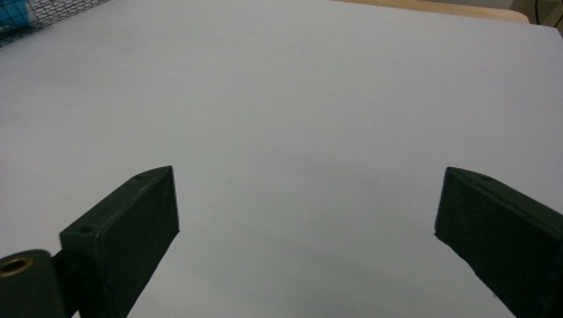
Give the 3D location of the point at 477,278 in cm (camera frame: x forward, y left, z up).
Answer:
(14.6, -10.0, -6.2)

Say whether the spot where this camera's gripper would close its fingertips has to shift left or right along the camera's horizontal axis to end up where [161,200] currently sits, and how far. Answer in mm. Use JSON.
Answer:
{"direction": "left", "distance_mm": 43}

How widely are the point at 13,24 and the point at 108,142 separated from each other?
29.8cm

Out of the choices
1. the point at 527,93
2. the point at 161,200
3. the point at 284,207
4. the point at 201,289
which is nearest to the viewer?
the point at 161,200

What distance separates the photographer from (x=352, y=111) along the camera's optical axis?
239mm

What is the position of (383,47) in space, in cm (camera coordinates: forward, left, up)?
(31.3, -11.1, 12.2)

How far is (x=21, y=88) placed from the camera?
27.4cm

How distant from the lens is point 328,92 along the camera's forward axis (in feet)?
0.849

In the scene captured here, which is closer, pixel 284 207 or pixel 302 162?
pixel 284 207

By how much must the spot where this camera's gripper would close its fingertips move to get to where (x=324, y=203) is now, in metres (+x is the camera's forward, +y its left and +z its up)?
(0.067, -0.018, -0.021)

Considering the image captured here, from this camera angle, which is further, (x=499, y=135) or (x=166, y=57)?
(x=166, y=57)

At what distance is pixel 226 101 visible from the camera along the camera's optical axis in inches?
9.92

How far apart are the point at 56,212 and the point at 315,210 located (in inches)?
6.33

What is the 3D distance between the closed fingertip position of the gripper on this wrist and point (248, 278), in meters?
0.071

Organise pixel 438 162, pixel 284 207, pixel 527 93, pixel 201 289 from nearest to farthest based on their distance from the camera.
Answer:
pixel 201 289
pixel 284 207
pixel 438 162
pixel 527 93

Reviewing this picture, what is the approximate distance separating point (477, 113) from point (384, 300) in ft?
0.591

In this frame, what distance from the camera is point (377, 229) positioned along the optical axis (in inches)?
6.54

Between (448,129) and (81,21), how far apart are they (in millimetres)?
450

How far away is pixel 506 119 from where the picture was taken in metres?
0.228

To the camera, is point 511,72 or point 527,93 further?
point 511,72

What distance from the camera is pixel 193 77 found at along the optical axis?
0.916 feet

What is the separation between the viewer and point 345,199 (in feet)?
0.593

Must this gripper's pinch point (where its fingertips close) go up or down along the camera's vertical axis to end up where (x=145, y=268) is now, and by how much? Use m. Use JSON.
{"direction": "down", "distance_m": 0.022}

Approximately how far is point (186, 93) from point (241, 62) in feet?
0.227

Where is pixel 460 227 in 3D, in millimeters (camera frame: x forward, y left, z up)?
(83, -52, -20)

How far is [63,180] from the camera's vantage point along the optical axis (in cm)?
19.6

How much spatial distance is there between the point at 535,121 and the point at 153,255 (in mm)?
285
